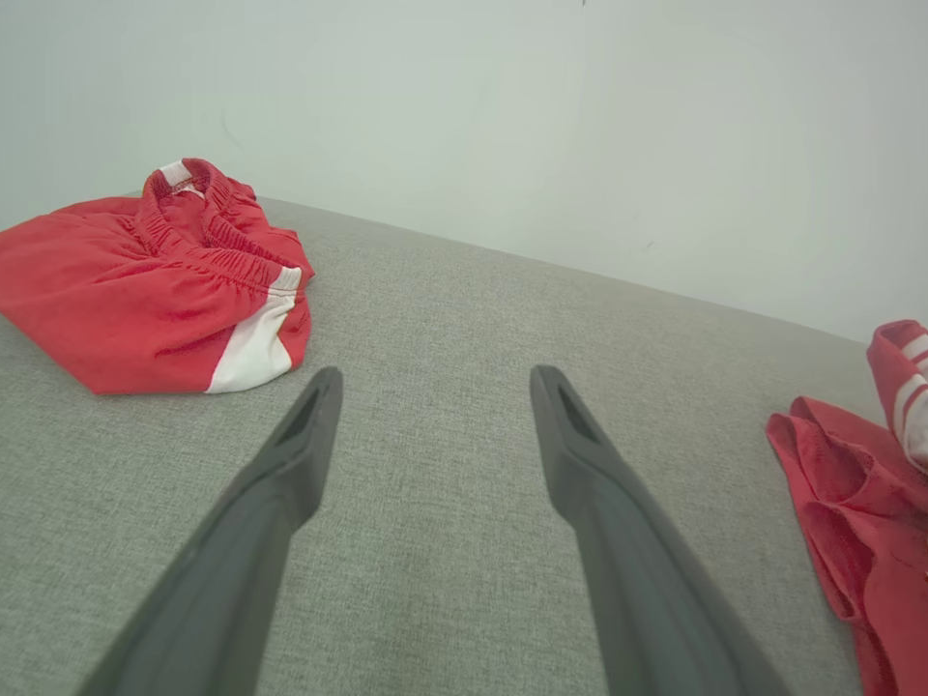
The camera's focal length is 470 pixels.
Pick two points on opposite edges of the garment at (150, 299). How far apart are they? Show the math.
Physical size ≈ 15.9 cm
Edge pixels: (38, 344), (299, 240)
Size in pixels = √((299 − 38)² + (344 − 240)²) = 281 px
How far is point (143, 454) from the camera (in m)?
0.199
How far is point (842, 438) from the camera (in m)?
0.255
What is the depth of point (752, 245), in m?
0.610
